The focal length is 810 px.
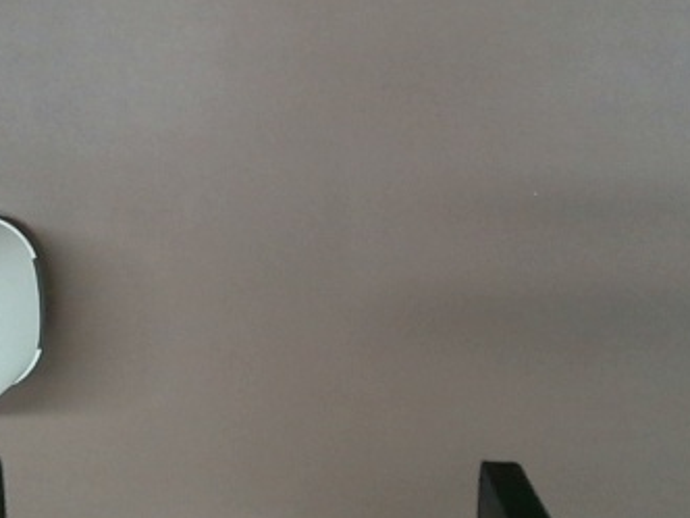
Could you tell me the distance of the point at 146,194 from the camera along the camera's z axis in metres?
0.60

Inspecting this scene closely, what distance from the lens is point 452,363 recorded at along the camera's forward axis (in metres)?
0.63

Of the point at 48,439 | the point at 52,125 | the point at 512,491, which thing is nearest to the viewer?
the point at 512,491

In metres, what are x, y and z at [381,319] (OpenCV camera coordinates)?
(0.027, 0.045, 0.626)

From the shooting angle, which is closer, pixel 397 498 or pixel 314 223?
pixel 314 223

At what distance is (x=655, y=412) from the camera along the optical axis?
64.8 cm

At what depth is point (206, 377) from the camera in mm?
627

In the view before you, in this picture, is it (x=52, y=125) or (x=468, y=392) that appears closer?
(x=52, y=125)

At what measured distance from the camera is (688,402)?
2.125 ft

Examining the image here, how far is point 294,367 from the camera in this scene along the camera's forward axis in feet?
2.06

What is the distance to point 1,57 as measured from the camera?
579mm

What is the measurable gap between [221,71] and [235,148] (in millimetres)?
58

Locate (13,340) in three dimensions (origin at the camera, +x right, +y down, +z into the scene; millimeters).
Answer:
(-233, 57, 556)

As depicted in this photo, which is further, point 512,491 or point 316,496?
point 316,496

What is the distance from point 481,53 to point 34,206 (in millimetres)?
356

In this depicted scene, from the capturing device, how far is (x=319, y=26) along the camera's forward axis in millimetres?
586

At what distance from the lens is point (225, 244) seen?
0.61 m

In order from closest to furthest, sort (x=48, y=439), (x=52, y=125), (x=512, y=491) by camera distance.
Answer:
(x=512, y=491) < (x=52, y=125) < (x=48, y=439)

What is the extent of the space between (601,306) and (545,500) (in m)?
0.16

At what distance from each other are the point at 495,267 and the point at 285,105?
201mm

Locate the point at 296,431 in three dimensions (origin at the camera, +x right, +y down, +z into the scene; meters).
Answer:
(-0.039, 0.134, 0.638)

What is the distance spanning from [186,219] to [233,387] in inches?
5.36

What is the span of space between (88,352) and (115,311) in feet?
0.13
